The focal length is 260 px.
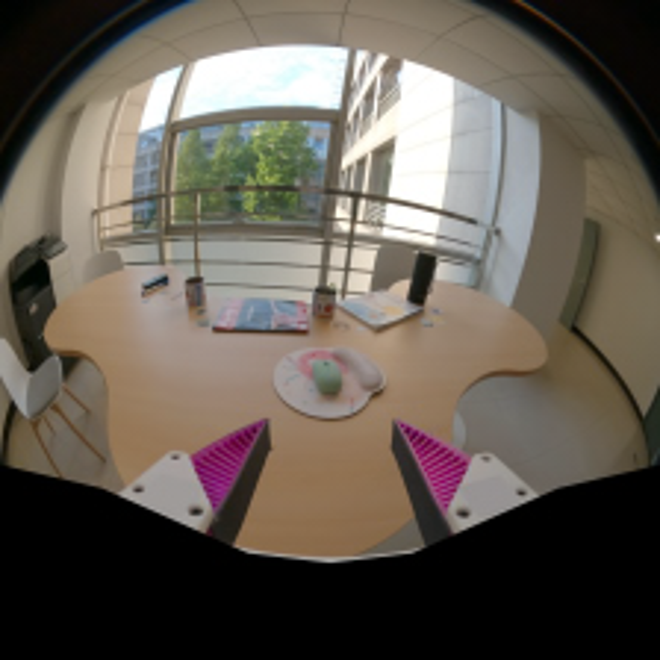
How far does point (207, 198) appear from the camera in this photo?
5.827ft

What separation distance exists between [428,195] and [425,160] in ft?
1.543

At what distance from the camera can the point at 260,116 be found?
147.0 cm

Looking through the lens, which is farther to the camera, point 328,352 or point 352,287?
point 352,287

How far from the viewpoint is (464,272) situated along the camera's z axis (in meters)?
2.308

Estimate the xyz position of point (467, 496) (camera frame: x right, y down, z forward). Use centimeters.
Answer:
(5.0, 6.1, 6.9)

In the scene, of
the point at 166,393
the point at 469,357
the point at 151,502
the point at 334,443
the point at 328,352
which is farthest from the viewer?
the point at 469,357

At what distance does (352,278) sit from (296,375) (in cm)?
172.3

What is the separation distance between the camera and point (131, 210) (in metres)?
1.734

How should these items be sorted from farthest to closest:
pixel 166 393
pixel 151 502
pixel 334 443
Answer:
pixel 166 393
pixel 334 443
pixel 151 502

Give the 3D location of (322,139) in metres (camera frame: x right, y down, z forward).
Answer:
(-0.063, -1.512, 1.651)

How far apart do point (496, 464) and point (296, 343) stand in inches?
24.30

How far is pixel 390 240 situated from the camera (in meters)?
2.086

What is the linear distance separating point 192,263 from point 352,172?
5.326 feet

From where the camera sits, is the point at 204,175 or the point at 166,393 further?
the point at 204,175

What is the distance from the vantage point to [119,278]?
0.967 metres

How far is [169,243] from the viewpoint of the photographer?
1971 millimetres

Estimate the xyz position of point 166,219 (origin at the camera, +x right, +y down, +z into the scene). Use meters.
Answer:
(-1.503, -1.004, 1.844)

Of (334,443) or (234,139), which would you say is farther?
(234,139)

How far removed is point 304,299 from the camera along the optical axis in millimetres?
2289

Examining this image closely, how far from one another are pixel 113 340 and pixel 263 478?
62.2 centimetres

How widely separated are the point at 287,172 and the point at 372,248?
96.3cm

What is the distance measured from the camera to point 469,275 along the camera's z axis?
90.91 inches
